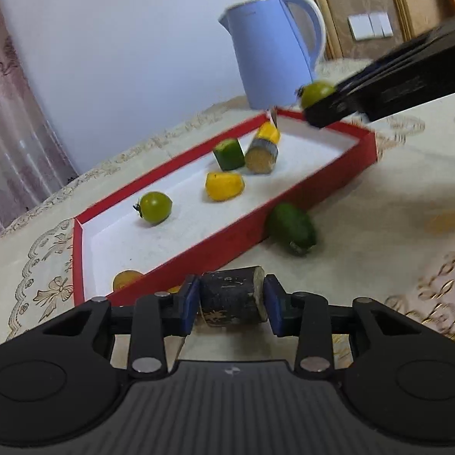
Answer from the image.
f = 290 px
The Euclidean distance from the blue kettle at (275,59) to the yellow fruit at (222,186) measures thirteen inches.
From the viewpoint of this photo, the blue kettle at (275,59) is nineteen inches away.
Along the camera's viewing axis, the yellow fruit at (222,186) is twelve inches out.
